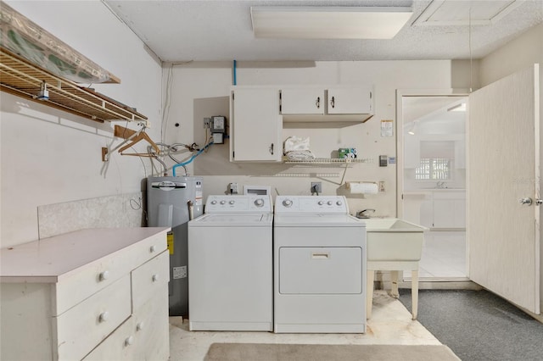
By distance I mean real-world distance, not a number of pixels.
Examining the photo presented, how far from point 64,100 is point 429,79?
3157 millimetres

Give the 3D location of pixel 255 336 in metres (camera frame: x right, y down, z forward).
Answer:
(-0.12, 1.16, 2.08)

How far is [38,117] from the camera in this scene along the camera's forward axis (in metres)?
1.42

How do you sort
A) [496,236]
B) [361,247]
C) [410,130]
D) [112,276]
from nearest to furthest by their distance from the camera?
[112,276]
[361,247]
[496,236]
[410,130]

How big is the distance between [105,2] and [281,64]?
5.21 feet

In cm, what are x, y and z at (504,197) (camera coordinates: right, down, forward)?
(203, 15, 244)

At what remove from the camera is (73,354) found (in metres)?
0.95

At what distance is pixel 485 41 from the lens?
2.57 metres

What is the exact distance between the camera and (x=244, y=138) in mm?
2621

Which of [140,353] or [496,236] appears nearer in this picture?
[140,353]

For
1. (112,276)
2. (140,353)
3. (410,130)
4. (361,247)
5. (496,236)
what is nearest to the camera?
(112,276)

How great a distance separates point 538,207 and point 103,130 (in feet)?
10.8

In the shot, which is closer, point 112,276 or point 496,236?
point 112,276

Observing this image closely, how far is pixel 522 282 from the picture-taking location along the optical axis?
7.43ft

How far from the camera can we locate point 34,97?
1.33m

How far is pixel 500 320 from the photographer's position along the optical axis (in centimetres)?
229

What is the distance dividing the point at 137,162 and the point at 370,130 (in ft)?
7.48

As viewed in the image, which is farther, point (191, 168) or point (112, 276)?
point (191, 168)

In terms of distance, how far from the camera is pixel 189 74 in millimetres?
2938

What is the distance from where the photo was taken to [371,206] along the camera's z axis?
2902 millimetres

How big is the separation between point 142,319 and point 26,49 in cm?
126

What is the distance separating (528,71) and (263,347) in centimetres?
290

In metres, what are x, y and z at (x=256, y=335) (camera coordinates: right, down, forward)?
(-0.11, 1.16, 2.10)
